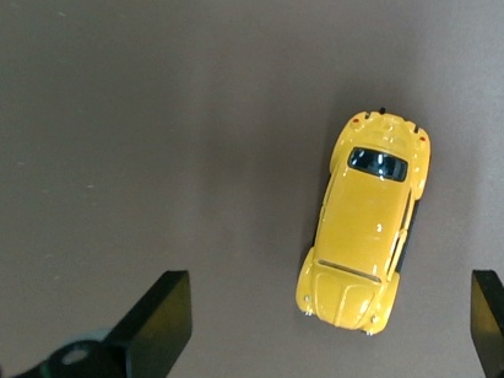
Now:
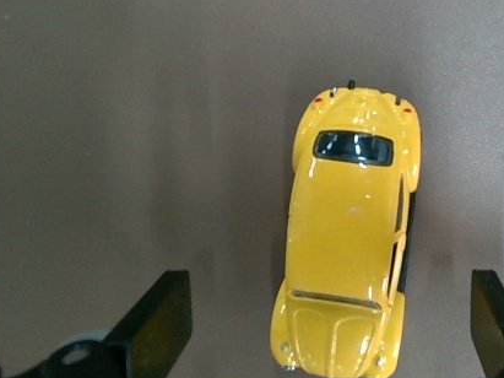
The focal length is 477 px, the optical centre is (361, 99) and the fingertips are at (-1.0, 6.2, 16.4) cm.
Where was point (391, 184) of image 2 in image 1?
[401, 195]
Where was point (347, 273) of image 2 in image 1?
[360, 253]
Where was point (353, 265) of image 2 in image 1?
[364, 249]
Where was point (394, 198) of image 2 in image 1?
[402, 205]
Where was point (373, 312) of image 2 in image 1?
[374, 283]
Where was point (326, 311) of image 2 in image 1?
[341, 277]
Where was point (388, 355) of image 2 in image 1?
[381, 316]
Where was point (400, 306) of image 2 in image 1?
[395, 282]
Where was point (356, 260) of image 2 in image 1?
[367, 246]
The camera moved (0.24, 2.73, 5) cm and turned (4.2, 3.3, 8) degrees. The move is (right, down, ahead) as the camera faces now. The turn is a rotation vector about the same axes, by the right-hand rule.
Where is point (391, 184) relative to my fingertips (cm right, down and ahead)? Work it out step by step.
In image 1: (401, 195)
Lens distortion: small
With the camera's turn undone = (401, 195) rotated by (-4.2, -3.3, -8) degrees = (390, 227)
Parallax in y = 227 - 184 = 43 px
Pixels from centre = 227 - 99 = 128 px
Depth = (focal length * move down - pixels from centre * move ahead) / parallax = (477 * 2.73 - 128 * 5) / 43 = (1302.21 - 640) / 43 = 662.21 / 43 = 15.4 cm
Right of the camera = (x - centre x) * depth / focal length = (391 - 361) * 15.4 / 477 = 1.0 cm
Down from the camera = (y - centre y) * depth / focal length = (184 - 99) * 15.4 / 477 = 2.7 cm
From the fingertips = (right, down, depth) - fingertips = (1.0, 2.7, 15.4) - (-1.0, 6.2, 16.4) = (2.0, -3.5, -1.0) cm
If I closed now, would that point be between the fingertips? no
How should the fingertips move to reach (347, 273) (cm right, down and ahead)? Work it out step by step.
In image 1: (360, 253)
Lens distortion: small, but the shift is too small to rely on once the turn is undone
Estimated depth ≈ 15.2 cm
Right of the camera = (x - centre x) * depth / focal length = (347 - 361) * 15.2 / 477 = -0.4 cm
Down from the camera = (y - centre y) * depth / focal length = (273 - 99) * 15.2 / 477 = 5.5 cm
From the fingertips = (right, down, depth) - fingertips = (-0.4, 5.5, 15.2) - (-1.0, 6.2, 16.4) = (0.6, -0.7, -1.2) cm
If I closed now, would that point be between the fingertips? yes
